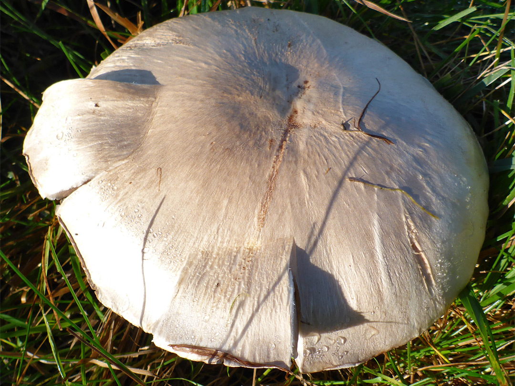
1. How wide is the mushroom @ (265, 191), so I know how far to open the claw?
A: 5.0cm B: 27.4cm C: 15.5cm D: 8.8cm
C
